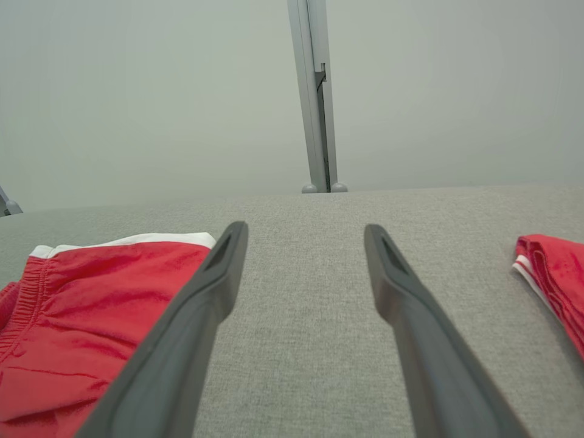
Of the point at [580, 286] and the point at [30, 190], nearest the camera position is the point at [580, 286].
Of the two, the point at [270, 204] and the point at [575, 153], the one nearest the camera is the point at [270, 204].
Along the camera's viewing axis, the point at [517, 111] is five hundred fifty-one millimetres out.
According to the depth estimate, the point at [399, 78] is five hundred seventy-two millimetres from the camera.
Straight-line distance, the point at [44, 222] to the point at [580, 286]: six hundred forty-one millimetres.
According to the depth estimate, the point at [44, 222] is four hundred seventy-four millimetres from the camera.
